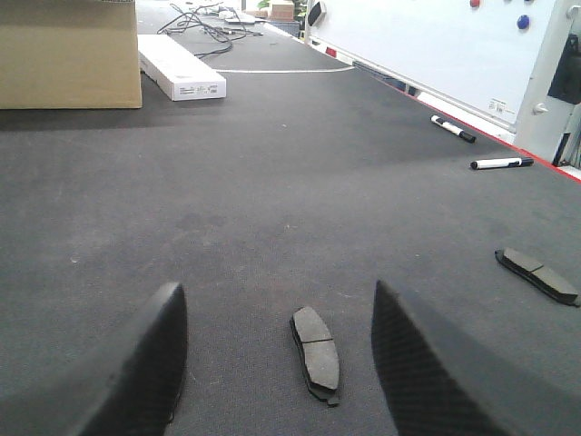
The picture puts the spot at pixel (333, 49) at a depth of 180.0 cm.
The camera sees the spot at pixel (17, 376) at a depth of 39.6 cm.
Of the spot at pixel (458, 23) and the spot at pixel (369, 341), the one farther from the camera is the spot at pixel (458, 23).
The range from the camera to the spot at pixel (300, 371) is 42.9 cm.
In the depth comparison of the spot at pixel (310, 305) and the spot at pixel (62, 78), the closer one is the spot at pixel (310, 305).
